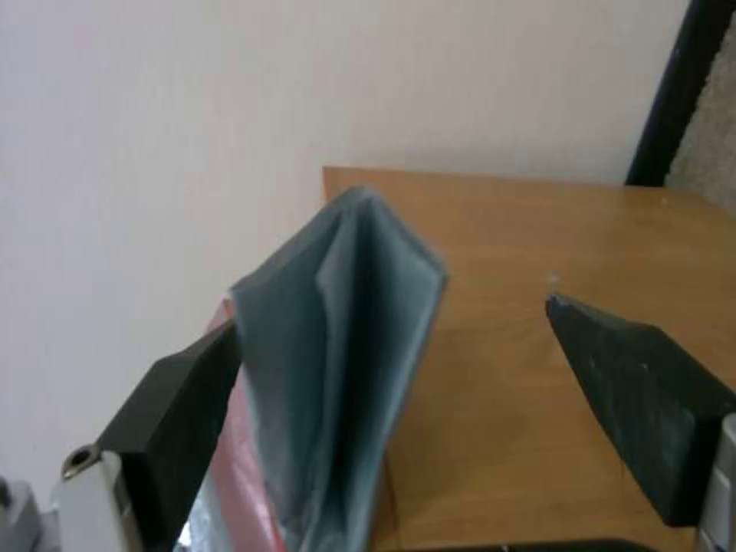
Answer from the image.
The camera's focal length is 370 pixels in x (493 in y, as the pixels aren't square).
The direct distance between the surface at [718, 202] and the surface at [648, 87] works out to 0.128 m.
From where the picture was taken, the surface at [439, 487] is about 0.155 m away.
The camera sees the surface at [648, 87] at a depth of 0.440 m.
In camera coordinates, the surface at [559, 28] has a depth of 0.388 m.
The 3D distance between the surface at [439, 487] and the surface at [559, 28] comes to 0.387 m.
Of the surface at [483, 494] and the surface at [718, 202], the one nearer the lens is the surface at [483, 494].
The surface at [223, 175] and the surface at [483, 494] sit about 0.331 m from each other.
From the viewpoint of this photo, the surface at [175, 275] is 0.411 m away.
